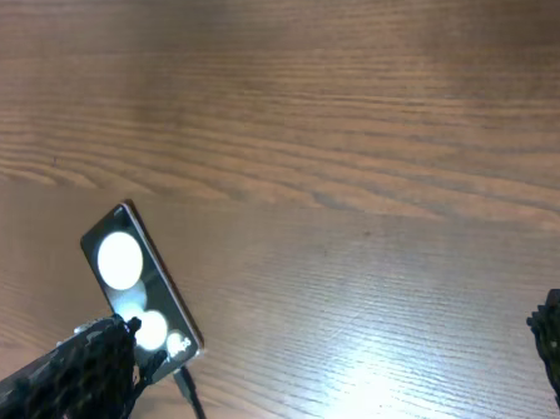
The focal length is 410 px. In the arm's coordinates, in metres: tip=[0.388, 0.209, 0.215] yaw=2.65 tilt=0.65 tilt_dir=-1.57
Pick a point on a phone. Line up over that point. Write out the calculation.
Phone: at (139, 289)
Where the gripper would land: (423, 276)
Offset right in the image ≈ -0.260 m
Offset up in the image ≈ -0.020 m
Image right, in the arm's axes = (cos(yaw), sin(yaw)) = (cos(2.65), sin(2.65)) = (-0.882, 0.472)
Image up, in the arm's axes = (-sin(yaw), cos(yaw)) = (-0.472, -0.882)
Move = offset right × image right + offset up × image up = -0.260 × (-0.882, 0.472) + (-0.020) × (-0.472, -0.882) = (0.239, -0.105) m
Target = tip + move = (0.388, 0.209) + (0.239, -0.105) = (0.627, 0.104) m
Distance to move = √(0.239² + (-0.105)²) = 0.261 m
Already lined up (within 0.02 m)? 0.261 ≥ 0.02, so no
